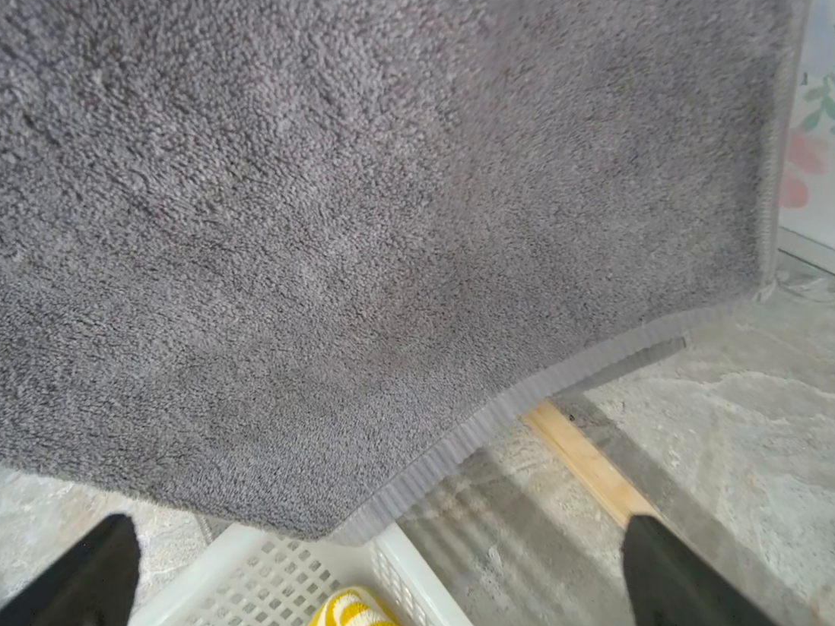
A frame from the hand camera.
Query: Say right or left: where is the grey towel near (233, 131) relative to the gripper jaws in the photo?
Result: left
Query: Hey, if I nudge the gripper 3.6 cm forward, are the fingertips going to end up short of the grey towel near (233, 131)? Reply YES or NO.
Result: YES
